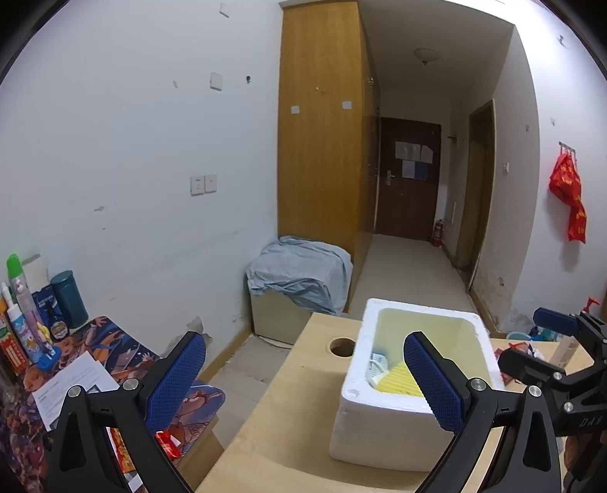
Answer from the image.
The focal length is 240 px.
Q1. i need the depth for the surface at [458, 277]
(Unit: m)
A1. 2.41

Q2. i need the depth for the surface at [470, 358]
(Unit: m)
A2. 0.22

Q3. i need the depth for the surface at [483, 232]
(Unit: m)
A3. 1.89

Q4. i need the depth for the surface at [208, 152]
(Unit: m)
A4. 0.98

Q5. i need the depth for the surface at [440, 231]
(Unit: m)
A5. 3.45

